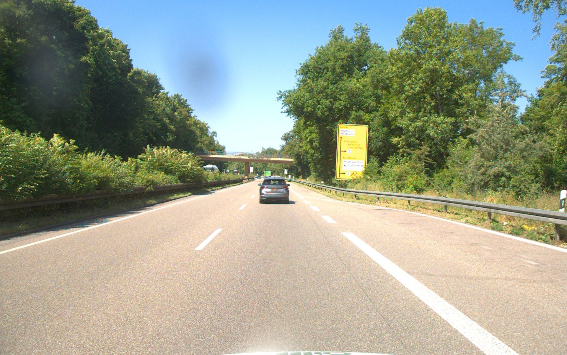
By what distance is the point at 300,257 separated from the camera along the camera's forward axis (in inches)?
359

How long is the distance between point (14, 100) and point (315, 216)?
38223 millimetres

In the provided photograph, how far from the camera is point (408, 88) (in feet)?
121

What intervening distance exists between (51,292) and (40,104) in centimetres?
5104

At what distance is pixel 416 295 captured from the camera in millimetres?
6419

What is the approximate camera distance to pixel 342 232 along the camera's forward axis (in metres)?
13.4

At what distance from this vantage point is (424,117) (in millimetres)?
36995

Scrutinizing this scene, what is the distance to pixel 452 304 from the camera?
583 cm

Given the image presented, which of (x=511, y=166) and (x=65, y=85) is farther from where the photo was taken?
(x=65, y=85)

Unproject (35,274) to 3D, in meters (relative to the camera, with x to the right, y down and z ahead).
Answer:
(-3.82, 1.44, 7.22)

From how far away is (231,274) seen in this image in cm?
758

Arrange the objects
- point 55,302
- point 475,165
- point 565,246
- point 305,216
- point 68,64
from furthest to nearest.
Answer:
point 68,64
point 475,165
point 305,216
point 565,246
point 55,302

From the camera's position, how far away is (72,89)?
5668 cm

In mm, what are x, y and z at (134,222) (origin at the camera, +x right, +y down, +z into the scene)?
(-4894, 1453, 15195)

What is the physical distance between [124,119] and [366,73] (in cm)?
3839

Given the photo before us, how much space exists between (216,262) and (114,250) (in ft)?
8.34

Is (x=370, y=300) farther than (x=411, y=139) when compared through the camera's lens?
No

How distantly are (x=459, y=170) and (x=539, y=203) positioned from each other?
31.4 feet

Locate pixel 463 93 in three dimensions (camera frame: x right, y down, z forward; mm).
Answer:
(13603, -5958, 37051)

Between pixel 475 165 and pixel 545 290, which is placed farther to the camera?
pixel 475 165

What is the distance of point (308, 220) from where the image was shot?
56.2ft

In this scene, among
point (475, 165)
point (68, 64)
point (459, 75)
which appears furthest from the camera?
point (68, 64)

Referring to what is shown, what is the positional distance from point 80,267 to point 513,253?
8439 mm
